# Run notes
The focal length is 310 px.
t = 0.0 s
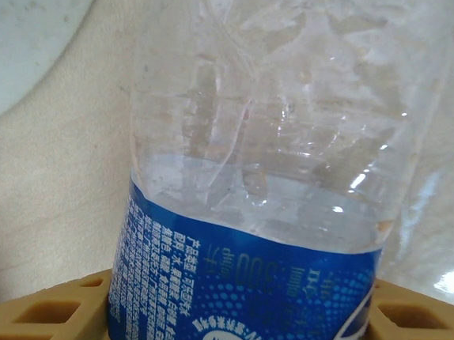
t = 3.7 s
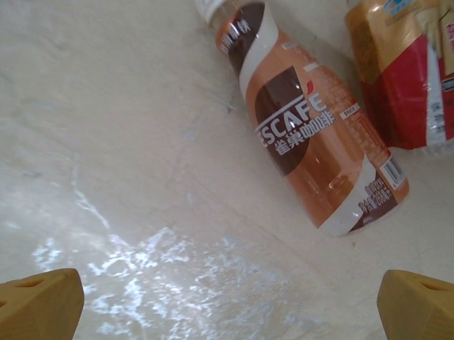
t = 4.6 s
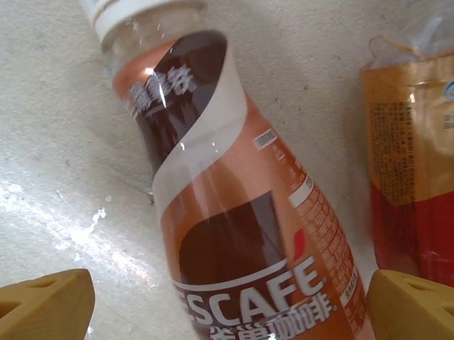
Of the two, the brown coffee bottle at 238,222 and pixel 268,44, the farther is pixel 268,44.
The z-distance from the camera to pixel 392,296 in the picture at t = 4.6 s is 7.9cm.
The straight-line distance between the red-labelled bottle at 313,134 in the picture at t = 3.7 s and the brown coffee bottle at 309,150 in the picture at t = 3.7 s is 0.8cm.
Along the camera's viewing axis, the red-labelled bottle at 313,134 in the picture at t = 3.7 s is 16.0cm out.
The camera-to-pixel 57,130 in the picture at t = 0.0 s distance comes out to 12.0cm.
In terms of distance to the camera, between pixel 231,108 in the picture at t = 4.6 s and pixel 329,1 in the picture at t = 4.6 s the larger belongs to pixel 329,1 in the picture at t = 4.6 s.
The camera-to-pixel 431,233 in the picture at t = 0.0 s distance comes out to 9.4cm.
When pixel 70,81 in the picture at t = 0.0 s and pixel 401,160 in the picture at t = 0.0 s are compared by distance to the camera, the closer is pixel 401,160 in the picture at t = 0.0 s.
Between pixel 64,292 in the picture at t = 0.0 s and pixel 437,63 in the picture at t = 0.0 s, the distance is 11.8cm.
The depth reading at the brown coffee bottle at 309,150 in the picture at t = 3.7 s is 16.3cm.
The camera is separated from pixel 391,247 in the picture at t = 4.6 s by 11.4cm.
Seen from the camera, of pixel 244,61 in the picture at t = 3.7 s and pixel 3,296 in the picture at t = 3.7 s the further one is pixel 244,61 in the picture at t = 3.7 s.
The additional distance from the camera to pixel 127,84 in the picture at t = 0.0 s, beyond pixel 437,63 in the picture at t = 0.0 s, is 2.2cm.
